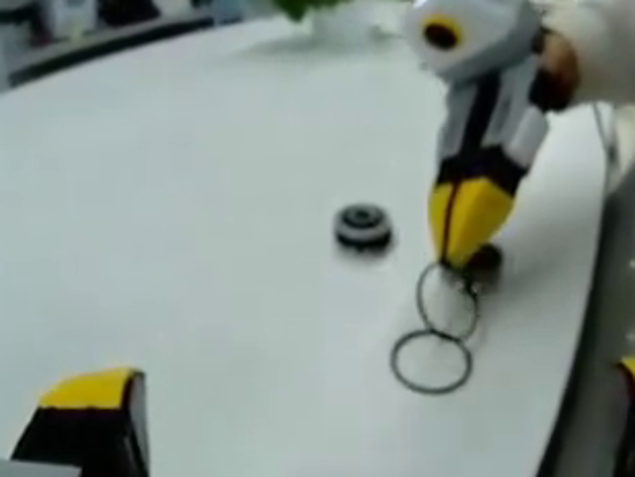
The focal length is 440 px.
The estimated depth of pixel column 130, row 243 from the camera is 0.33m.
The estimated depth of pixel column 352, row 177 from the camera is 0.40m.
The estimated depth of pixel column 268, row 379 from the camera is 0.22m.
The estimated depth of pixel column 235, row 473 from the camera is 0.18m.
